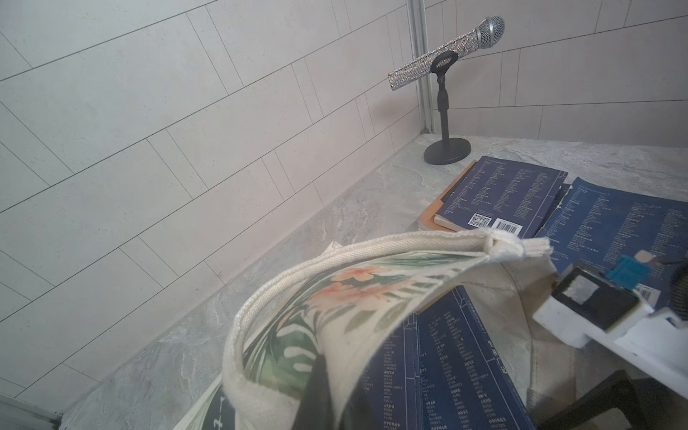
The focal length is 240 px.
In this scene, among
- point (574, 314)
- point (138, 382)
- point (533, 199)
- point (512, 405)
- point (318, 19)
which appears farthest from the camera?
point (318, 19)

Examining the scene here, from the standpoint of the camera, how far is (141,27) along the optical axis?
389 mm

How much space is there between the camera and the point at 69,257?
0.425m

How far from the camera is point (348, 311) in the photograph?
0.311 ft

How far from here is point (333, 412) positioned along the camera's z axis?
0.062m

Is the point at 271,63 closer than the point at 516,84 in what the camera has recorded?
Yes

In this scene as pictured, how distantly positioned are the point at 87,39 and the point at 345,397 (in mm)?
571

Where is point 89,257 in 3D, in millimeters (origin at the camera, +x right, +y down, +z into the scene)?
(-454, 56, 440)

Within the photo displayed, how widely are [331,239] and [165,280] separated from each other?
1.221 feet

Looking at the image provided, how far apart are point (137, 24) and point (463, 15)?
0.684 meters

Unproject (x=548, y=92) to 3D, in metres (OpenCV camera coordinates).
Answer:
(0.487, -0.283, 0.546)

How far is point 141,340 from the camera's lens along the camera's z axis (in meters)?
0.528

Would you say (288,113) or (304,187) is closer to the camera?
(288,113)

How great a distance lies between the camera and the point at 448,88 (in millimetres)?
707

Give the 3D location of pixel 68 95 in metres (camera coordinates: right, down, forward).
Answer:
(-0.411, -0.188, 0.367)

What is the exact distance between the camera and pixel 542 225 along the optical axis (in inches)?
13.87

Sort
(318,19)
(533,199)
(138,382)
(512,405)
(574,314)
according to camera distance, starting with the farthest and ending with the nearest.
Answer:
(318,19)
(138,382)
(533,199)
(512,405)
(574,314)

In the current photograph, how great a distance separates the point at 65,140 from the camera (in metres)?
0.380

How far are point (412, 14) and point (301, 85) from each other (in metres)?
0.387

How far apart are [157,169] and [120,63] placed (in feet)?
0.534

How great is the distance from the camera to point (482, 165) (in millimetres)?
468

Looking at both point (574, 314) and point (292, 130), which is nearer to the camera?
point (574, 314)

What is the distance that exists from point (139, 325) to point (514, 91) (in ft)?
3.321
